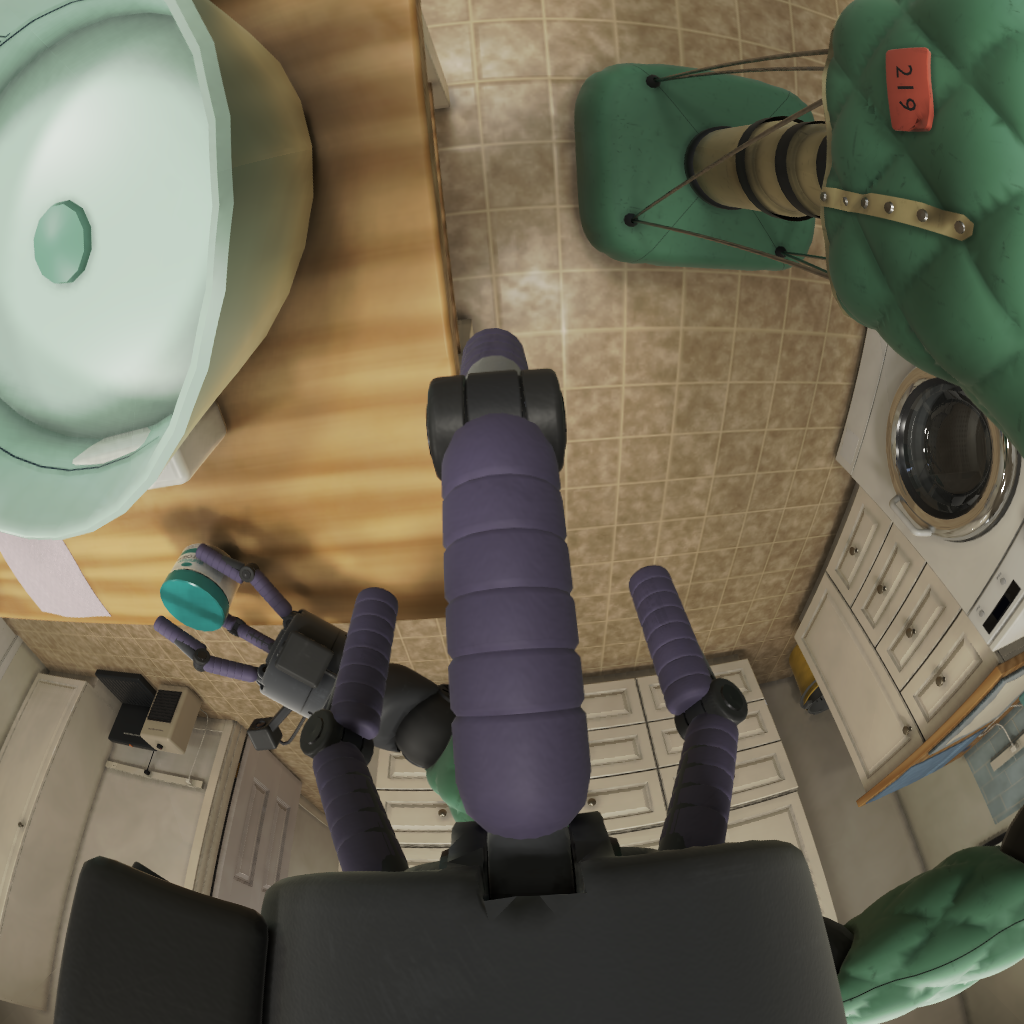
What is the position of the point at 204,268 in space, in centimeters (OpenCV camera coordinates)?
(-18.0, -14.3, 22.1)

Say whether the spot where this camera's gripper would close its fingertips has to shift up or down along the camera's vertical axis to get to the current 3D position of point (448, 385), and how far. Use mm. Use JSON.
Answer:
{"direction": "up", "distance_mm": 23}

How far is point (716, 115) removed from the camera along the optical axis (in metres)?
0.652

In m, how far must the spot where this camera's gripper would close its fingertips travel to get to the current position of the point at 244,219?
0.156

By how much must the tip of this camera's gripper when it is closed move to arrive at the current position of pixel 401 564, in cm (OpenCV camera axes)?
(-9.6, 3.9, 28.6)

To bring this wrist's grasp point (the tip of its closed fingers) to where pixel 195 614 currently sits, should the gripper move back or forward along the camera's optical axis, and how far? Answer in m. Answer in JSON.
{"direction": "forward", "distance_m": 0.214}

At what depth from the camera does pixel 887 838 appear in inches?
54.45

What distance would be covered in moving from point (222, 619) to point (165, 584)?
0.188ft

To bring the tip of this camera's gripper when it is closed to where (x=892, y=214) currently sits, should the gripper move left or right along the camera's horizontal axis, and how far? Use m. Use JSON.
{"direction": "right", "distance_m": 0.271}

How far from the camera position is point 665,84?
0.620m

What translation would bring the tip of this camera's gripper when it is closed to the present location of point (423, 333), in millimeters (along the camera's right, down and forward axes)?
(-57, -124, 167)

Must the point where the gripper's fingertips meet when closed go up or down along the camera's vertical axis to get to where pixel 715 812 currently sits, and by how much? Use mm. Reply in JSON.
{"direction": "down", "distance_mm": 54}

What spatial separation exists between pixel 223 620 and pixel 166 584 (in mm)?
58

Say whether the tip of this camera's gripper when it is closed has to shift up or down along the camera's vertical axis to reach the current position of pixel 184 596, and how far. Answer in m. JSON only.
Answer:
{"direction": "down", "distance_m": 0.062}

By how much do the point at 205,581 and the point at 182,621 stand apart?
60 millimetres

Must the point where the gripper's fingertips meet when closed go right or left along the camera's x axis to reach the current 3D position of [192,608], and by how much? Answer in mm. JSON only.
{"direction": "left", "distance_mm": 267}

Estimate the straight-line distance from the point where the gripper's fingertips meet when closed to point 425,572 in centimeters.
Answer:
30.7

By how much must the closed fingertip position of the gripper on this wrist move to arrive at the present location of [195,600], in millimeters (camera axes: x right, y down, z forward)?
(-259, 65, 204)

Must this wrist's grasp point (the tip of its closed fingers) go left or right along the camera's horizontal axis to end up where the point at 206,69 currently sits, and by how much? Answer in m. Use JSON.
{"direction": "left", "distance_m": 0.103}

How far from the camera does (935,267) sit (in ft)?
0.683
